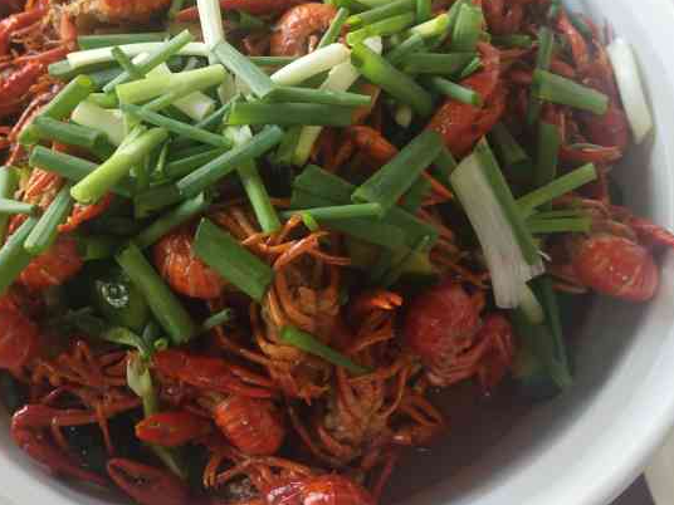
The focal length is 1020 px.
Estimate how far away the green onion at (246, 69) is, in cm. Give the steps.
Endpoints: (215, 44), (269, 93)
Real size ≈ 2.7 cm
Size in pixels = √((269 - 215)² + (93 - 44)²) = 73 px
Depth = focal length × real size / size in pixels = 1020 × 2.7 / 73 = 37.7 cm
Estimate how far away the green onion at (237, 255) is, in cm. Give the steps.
Endpoints: (195, 231), (267, 291)
Real size ≈ 3.2 cm
Size in pixels = √((267 - 195)² + (291 - 231)²) = 94 px
Depth = focal length × real size / size in pixels = 1020 × 3.2 / 94 = 34.7 cm
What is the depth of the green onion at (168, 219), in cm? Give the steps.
Endpoints: (137, 240), (207, 199)
Real size ≈ 2.9 cm
Size in pixels = √((207 - 137)² + (240 - 199)²) = 81 px
Depth = focal length × real size / size in pixels = 1020 × 2.9 / 81 = 36.5 cm
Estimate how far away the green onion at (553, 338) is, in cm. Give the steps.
Endpoints: (543, 276), (563, 386)
Real size ≈ 3.9 cm
Size in pixels = √((563 - 543)² + (386 - 276)²) = 112 px
Depth = focal length × real size / size in pixels = 1020 × 3.9 / 112 = 35.5 cm
